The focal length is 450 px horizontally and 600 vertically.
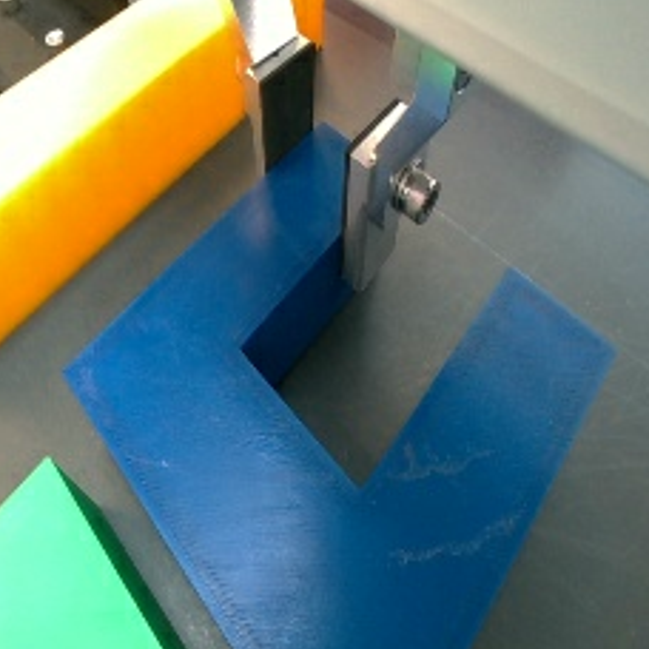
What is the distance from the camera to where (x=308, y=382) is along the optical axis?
146 mm

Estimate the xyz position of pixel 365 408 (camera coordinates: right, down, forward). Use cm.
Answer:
(1.3, 2.0, 14.3)

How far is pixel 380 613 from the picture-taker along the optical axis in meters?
0.097

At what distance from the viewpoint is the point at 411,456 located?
11.2 cm

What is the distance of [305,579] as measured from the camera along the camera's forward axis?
3.91 inches

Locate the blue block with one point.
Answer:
[371, 476]

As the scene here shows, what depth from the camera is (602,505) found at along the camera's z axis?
0.434ft

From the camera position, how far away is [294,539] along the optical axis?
103mm

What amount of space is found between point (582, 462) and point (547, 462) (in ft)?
0.114

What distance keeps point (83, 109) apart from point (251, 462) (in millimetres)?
110

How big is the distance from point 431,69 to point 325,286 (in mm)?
62

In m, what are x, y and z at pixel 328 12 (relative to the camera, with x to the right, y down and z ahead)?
(0.002, -0.128, 0.239)

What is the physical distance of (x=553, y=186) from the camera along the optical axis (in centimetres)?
18.6

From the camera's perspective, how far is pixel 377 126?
4.78 inches

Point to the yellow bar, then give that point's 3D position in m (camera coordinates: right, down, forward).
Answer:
(86,177), at (-0.083, -0.039, 0.150)

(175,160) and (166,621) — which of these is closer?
(166,621)

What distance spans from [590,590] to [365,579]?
0.067 metres

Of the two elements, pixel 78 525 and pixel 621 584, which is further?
pixel 621 584
